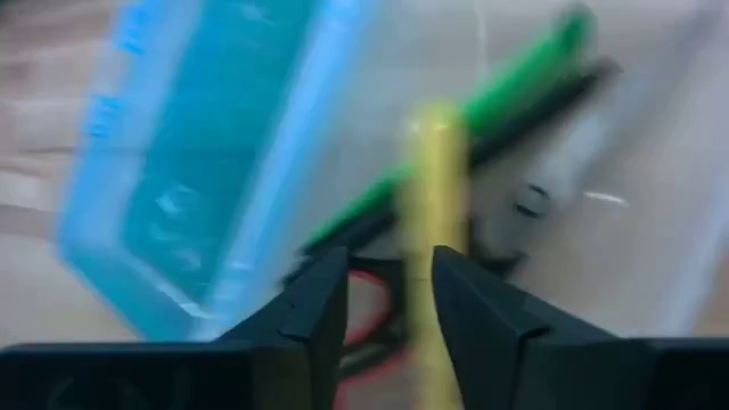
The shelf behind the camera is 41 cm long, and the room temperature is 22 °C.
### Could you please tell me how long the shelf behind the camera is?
It is 41 cm long.

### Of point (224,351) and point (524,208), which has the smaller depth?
Point (224,351) is nearer the lens.

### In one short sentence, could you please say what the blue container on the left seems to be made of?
It seems to be made of translucent plastic.

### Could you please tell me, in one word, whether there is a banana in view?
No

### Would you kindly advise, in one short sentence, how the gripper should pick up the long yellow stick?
Close the fingers gently across its narrow sides, taking care not to catch the items next to it.

